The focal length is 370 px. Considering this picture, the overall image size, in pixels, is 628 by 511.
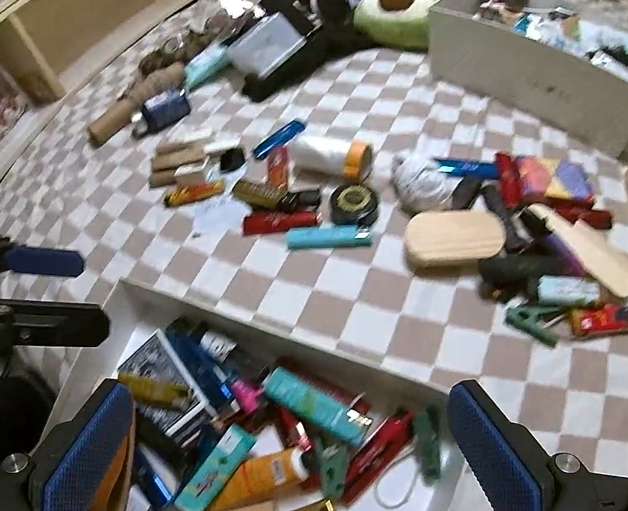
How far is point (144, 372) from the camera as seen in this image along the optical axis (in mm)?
289

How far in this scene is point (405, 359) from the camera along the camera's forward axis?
28.0cm

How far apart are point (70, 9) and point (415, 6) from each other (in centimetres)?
93.8

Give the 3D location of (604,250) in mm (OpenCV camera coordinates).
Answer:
(283, -9, 283)

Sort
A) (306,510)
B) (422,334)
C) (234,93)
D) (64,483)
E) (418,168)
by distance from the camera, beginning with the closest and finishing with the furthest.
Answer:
1. (64,483)
2. (306,510)
3. (422,334)
4. (418,168)
5. (234,93)

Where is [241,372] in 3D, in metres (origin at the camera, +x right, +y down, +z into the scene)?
(-0.054, 0.087, 0.268)

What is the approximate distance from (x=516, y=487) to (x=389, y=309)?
0.807ft

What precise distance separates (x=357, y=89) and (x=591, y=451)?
52.1 cm

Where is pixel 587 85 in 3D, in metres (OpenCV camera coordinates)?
(0.337, -0.211, 0.332)

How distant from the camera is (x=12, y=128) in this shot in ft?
1.987

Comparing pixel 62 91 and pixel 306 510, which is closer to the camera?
pixel 306 510

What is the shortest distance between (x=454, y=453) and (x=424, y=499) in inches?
1.60

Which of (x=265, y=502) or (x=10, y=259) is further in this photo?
(x=265, y=502)

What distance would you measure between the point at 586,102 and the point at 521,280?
279mm

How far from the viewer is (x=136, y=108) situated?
540 millimetres

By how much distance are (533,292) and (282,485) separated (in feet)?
0.792

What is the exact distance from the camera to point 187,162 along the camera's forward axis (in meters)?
0.444

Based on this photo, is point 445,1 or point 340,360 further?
point 445,1

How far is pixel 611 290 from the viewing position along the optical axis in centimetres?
26.0

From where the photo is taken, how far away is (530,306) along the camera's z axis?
0.896ft

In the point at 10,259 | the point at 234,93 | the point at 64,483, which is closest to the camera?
the point at 64,483

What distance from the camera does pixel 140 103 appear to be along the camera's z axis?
53.7cm

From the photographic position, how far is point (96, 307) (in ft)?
0.451
